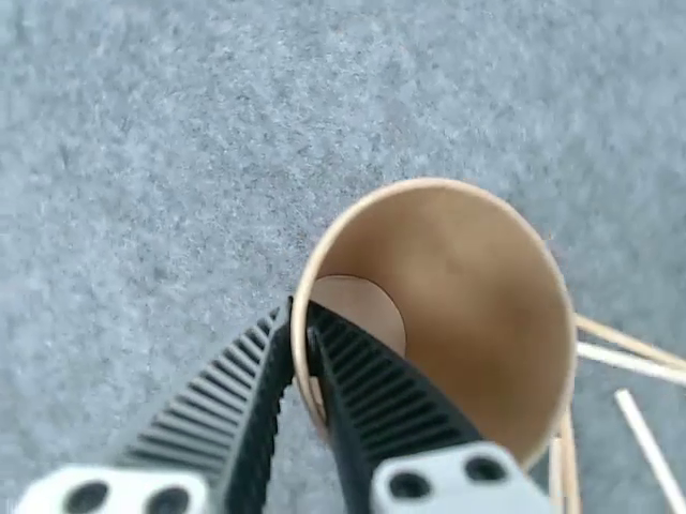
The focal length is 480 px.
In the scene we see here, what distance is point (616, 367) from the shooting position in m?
0.211

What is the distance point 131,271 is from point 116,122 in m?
0.061

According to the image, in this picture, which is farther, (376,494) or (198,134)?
(198,134)

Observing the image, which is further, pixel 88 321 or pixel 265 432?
pixel 88 321

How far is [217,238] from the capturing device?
7.63 inches

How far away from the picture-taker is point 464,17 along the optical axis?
0.216 meters

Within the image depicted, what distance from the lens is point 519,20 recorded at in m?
0.217

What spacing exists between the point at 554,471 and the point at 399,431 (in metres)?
0.150

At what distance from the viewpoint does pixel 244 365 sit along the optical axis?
0.336 ft

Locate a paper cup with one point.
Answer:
(472, 301)

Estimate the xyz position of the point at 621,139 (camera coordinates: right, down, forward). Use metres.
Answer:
(0.126, -0.055, 0.219)

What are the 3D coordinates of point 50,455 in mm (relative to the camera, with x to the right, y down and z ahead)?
(-109, 73, 181)

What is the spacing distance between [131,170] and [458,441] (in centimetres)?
16.7

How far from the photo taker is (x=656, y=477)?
0.691 ft

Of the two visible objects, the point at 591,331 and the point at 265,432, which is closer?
the point at 265,432

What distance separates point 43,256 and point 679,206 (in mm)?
271

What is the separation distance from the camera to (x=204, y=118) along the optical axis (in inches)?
7.89

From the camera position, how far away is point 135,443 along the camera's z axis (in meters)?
0.083
